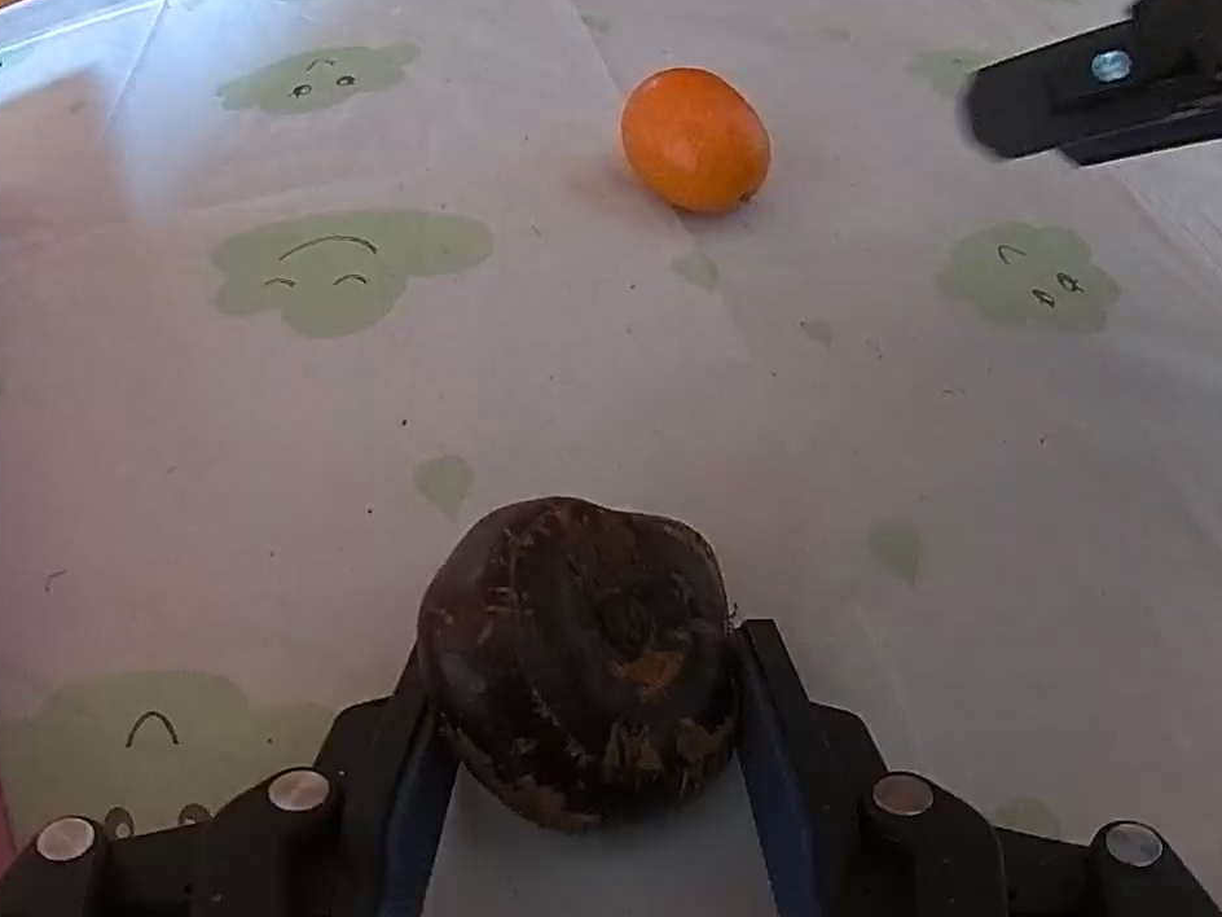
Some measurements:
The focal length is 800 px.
[INFO] the dark fruit at (570, 630) grasp width: 4.0 cm
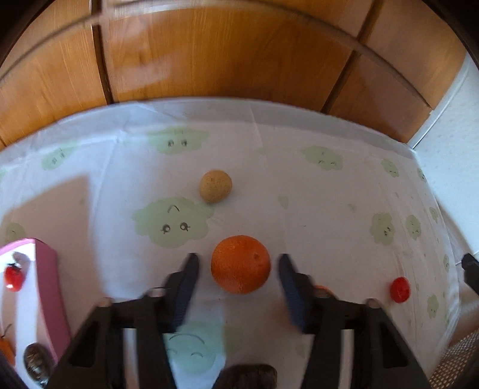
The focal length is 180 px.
[INFO] the large orange grasp width: 3.7 cm
